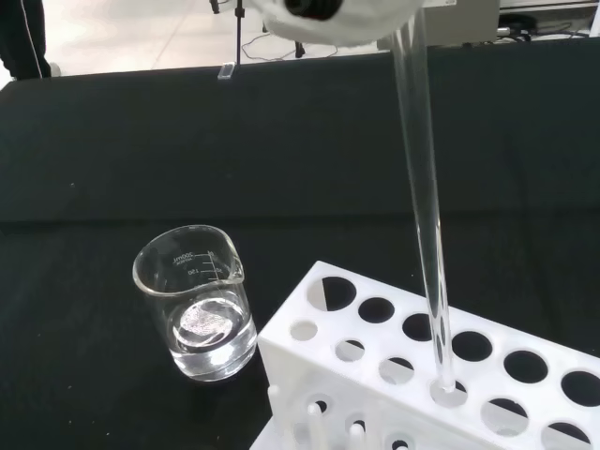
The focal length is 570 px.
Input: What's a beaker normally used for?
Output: It's used for holding, mixing and pouring liquids in a lab.
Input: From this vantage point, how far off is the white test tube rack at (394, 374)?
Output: It's roughly 31.7 cm from the lens.
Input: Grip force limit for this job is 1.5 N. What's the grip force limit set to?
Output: The grip force limit is 1.5 N.
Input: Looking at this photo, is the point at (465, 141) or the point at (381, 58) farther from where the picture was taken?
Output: The point at (381, 58), I'd say.
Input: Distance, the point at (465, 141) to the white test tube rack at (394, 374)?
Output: Approximately 36.2 cm.
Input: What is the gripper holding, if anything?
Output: It seems to be holding a long, clear glass tube or rod.
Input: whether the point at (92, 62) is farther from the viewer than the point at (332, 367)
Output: yes
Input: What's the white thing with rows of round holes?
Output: A test tube rack
